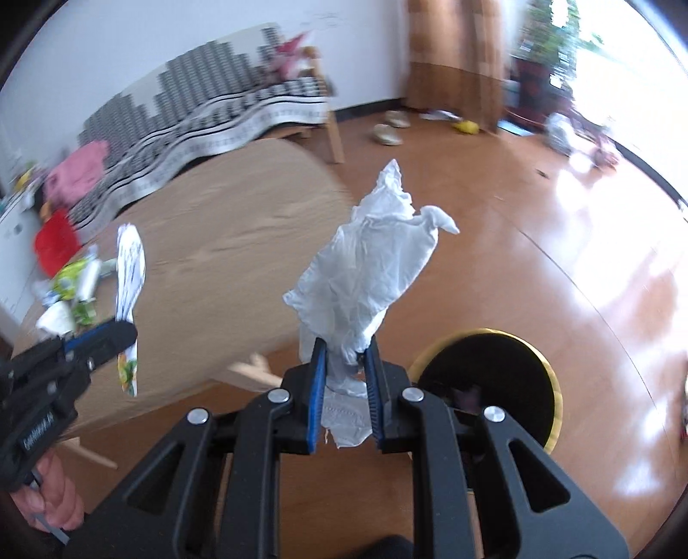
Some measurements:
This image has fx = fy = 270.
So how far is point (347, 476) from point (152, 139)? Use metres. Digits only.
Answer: 1.791
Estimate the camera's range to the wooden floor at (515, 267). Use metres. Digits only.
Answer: 0.711
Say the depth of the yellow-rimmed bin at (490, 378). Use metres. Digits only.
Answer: 0.427
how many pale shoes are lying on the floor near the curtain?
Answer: two
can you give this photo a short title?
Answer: tidying up the living room
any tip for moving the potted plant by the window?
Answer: lift it by the pot, not the leaves
